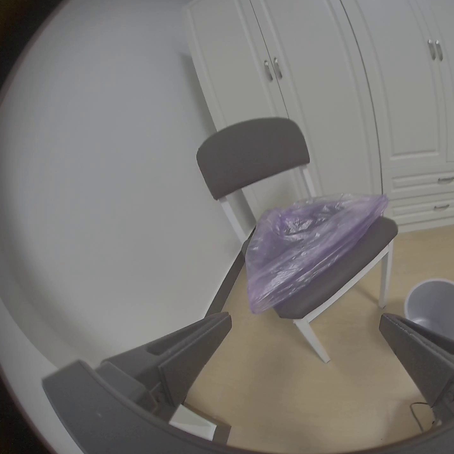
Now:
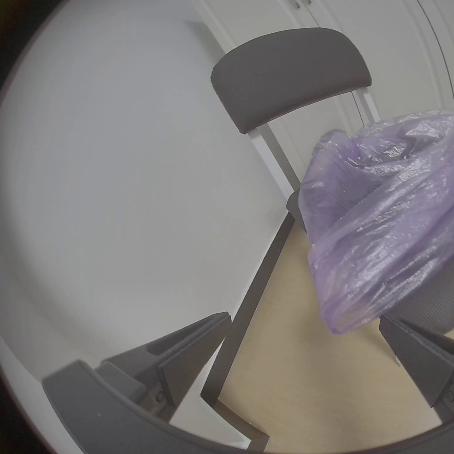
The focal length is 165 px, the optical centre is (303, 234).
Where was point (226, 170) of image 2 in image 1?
[196, 206]
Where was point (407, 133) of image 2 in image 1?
[314, 213]
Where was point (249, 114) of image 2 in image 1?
[221, 189]
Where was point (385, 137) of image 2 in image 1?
[302, 214]
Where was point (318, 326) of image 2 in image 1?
[265, 336]
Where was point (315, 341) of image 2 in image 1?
[263, 348]
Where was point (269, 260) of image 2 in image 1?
[227, 284]
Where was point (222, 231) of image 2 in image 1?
[190, 258]
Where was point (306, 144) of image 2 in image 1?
[263, 191]
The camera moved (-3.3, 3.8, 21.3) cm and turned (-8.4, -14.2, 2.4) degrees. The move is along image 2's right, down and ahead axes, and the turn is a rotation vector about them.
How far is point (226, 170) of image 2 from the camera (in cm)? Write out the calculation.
Match in image 1: (196, 206)
Lens distortion: too large to triangulate
Estimated depth ≈ 70.9 cm
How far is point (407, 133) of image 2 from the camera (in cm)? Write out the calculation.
Match in image 1: (314, 213)
Lens distortion: too large to triangulate
Estimated depth ≈ 21.8 cm
